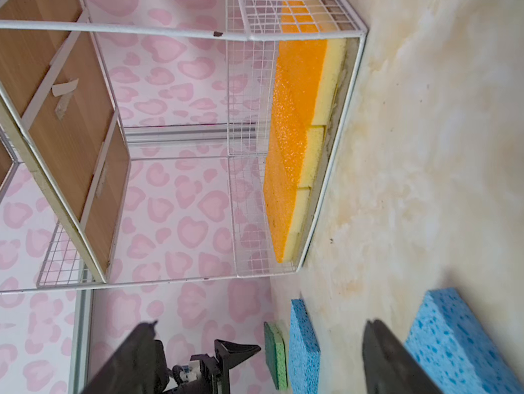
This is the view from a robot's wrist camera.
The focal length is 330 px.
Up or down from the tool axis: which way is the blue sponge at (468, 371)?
Go down.
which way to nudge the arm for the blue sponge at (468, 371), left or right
The answer is right.
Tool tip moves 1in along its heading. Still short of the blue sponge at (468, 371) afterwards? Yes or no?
no
